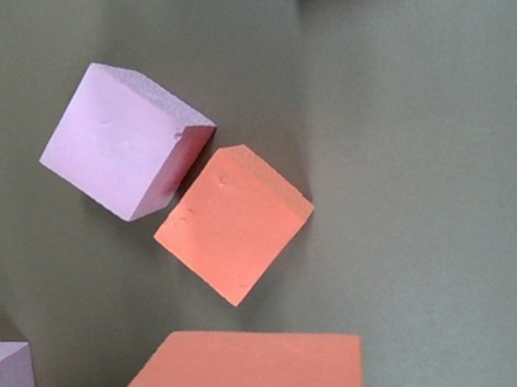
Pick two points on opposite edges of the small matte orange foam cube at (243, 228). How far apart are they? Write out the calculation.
Physical span ≈ 5.8 cm
Endpoints: (191, 186), (276, 255)
Apparent span = √((276 − 191)² + (255 − 186)²) = 109 px
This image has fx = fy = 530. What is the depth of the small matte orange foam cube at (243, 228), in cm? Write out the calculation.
Distance from the camera = focal length × physical span / apparent span = 530 × 5.8 / 109 = 28.2 cm
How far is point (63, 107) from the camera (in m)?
0.341
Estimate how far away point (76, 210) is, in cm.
35.5
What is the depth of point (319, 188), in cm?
33.0
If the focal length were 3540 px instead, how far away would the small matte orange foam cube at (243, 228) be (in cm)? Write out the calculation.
Distance from the camera = focal length × physical span / apparent span = 3540 × 5.8 / 109 = 188.4 cm
